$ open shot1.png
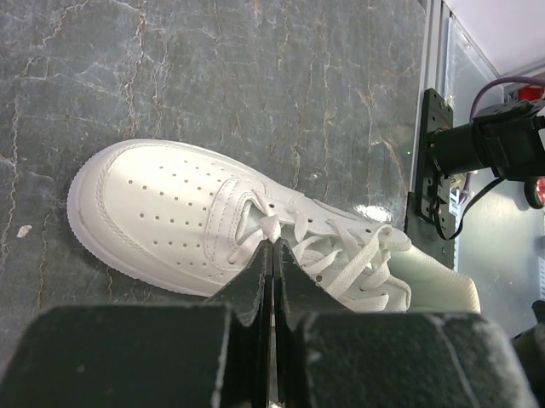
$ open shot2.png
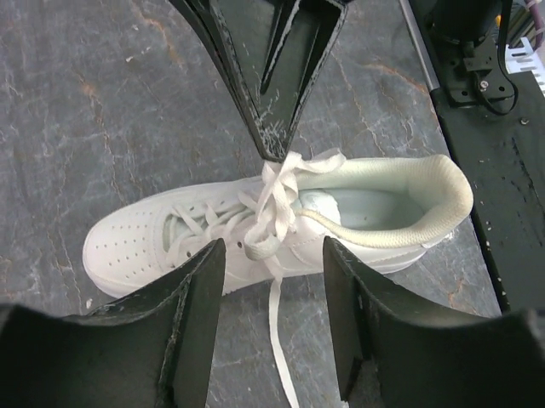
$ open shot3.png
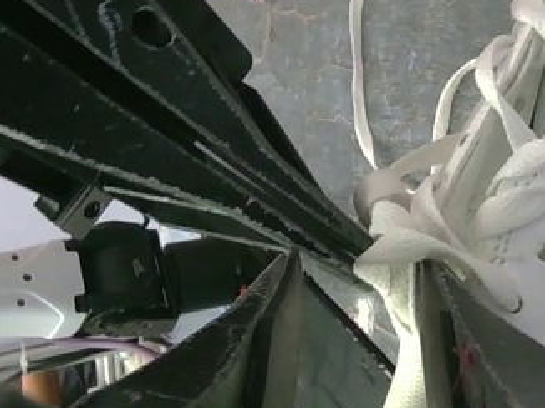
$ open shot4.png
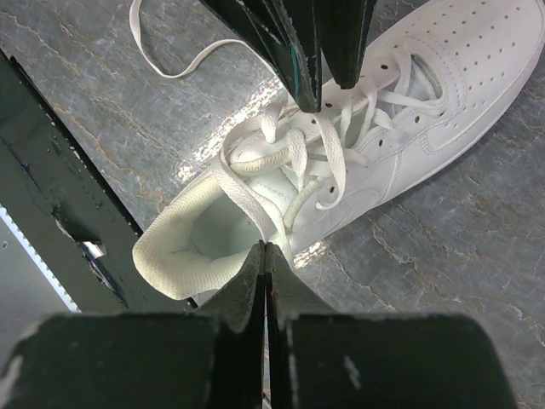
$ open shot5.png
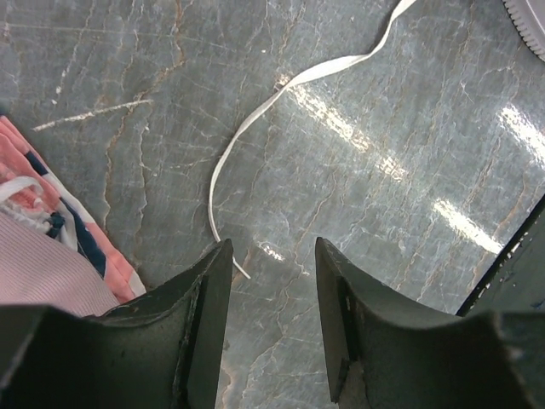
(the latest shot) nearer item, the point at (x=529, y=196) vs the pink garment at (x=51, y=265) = the pink garment at (x=51, y=265)
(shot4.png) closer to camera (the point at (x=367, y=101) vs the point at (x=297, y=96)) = the point at (x=297, y=96)
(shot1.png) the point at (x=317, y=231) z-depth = 7.9 inches
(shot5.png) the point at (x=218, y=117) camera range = 8.3 inches
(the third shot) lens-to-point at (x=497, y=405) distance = 2.6 inches
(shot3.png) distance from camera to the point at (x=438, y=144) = 6.5 inches
